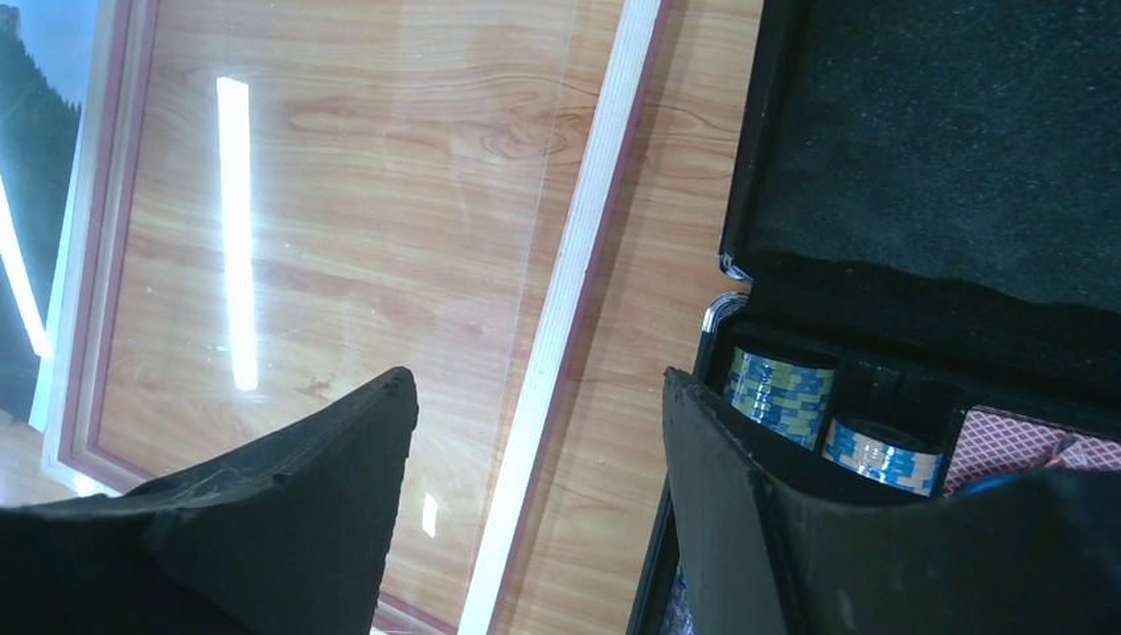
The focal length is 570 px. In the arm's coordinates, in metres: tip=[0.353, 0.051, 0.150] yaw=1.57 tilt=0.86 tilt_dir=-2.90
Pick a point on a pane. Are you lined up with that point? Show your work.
Pane: at (320, 232)
Where the gripper would land if lowered straight down: (622, 337)
Error right in the picture: about -0.176 m
Error up in the picture: about 0.059 m
Picture right, in the arm's axes = (cos(yaw), sin(yaw)) = (cos(1.57), sin(1.57)) = (0.001, 1.000)
Picture up, in the arm's axes = (-sin(yaw), cos(yaw)) = (-1.000, 0.001)
Move = error right * picture right + error up * picture up = -0.176 * (0.001, 1.000) + 0.059 * (-1.000, 0.001) = (-0.059, -0.176) m
Target = tip + move = (0.353, 0.051) + (-0.059, -0.176) = (0.294, -0.125) m
Length of the move = sqrt((-0.059)^2 + (-0.176)^2) = 0.186 m
Lined up (within 0.02 m)? 0.186 >= 0.02, so no
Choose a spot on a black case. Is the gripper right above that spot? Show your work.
Black case: at (940, 340)
Where the gripper would land if lowered straight down: (622, 337)
Error right in the picture: about 0.125 m
Error up in the picture: about 0.004 m
Picture right, in the arm's axes = (cos(yaw), sin(yaw)) = (cos(1.57), sin(1.57)) = (0.001, 1.000)
Picture up, in the arm's axes = (-sin(yaw), cos(yaw)) = (-1.000, 0.001)
Move = error right * picture right + error up * picture up = 0.125 * (0.001, 1.000) + 0.004 * (-1.000, 0.001) = (-0.004, 0.125) m
Target = tip + move = (0.353, 0.051) + (-0.004, 0.125) = (0.349, 0.176) m
Length of the move = sqrt((-0.004)^2 + 0.125^2) = 0.125 m
Lined up (within 0.02 m)? 0.125 >= 0.02, so no
